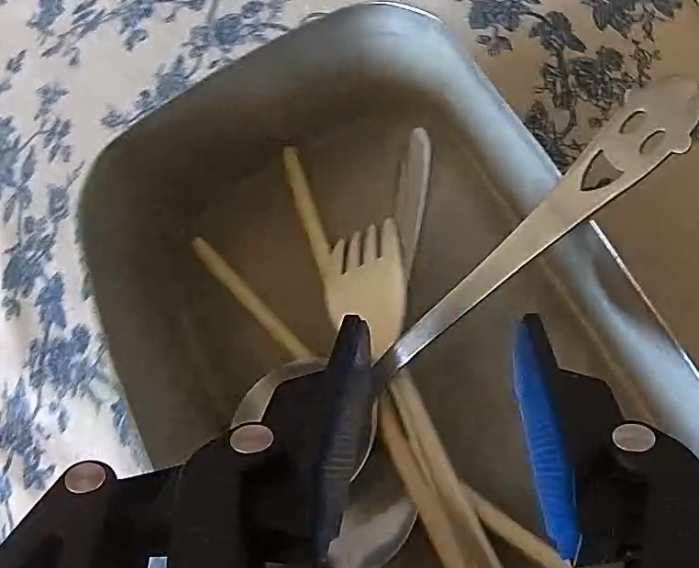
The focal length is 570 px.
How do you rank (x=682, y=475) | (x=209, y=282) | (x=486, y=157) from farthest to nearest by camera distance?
(x=209, y=282)
(x=486, y=157)
(x=682, y=475)

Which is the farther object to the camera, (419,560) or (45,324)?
(45,324)

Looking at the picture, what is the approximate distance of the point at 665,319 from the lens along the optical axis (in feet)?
0.518

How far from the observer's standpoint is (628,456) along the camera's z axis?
0.072m

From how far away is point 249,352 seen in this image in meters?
0.187

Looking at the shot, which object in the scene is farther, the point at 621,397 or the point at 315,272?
the point at 315,272

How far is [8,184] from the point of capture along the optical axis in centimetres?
24.3

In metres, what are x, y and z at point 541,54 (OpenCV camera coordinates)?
(0.072, -0.087, 0.193)

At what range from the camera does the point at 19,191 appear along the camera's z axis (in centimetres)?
24.0

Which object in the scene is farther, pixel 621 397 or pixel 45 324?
pixel 45 324

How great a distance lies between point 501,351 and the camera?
0.168 metres

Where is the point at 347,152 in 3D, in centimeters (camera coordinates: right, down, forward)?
(-0.1, -4.6, 19.7)

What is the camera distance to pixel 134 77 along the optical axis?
24.1 centimetres

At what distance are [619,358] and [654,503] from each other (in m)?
0.101

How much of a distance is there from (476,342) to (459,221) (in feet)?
0.133

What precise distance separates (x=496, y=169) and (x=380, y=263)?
0.047 meters

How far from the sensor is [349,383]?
101mm

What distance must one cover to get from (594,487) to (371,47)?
5.63 inches

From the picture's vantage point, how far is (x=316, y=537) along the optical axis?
0.071 meters

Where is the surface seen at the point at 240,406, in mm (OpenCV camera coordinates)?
(-35, 40, 177)

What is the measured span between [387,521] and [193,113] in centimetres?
13.2

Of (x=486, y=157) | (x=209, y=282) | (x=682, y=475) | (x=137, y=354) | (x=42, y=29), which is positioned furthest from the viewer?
(x=42, y=29)

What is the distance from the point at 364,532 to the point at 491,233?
10.1 centimetres
